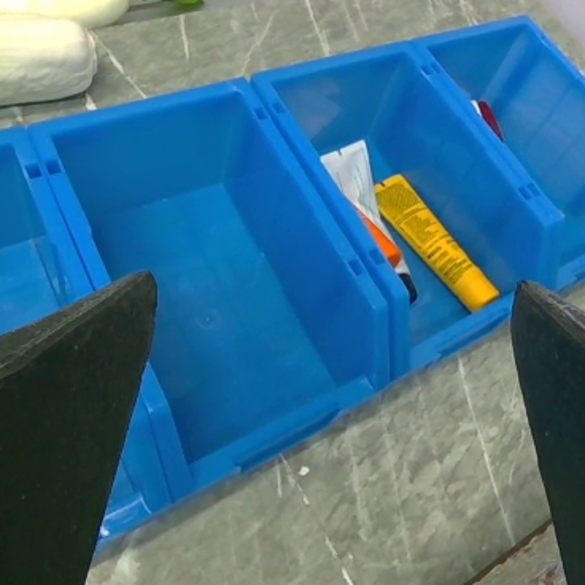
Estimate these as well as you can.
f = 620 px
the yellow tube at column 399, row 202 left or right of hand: Right.
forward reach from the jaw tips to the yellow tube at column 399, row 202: 0.286m.
